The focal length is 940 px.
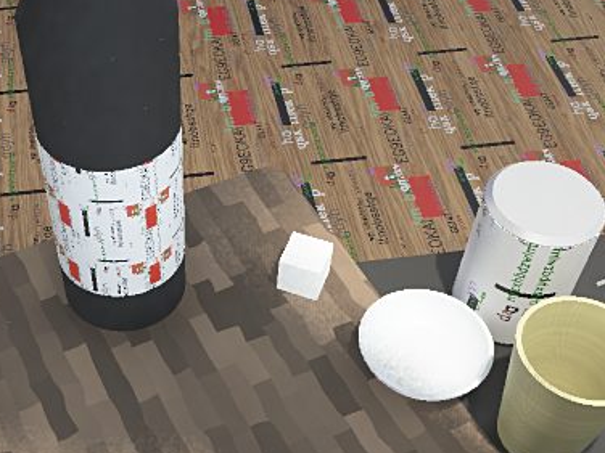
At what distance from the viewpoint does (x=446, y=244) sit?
1.99m

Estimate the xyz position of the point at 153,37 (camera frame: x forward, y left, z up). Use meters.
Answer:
(0.485, 0.077, 0.097)

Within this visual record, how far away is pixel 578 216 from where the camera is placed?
59.8cm

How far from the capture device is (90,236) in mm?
572

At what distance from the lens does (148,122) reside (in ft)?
1.70

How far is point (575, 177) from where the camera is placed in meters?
0.62

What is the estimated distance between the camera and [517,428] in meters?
0.58

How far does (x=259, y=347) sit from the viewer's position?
2.114ft

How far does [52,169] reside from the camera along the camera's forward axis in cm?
54.4

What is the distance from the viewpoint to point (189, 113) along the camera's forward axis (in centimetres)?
221.1
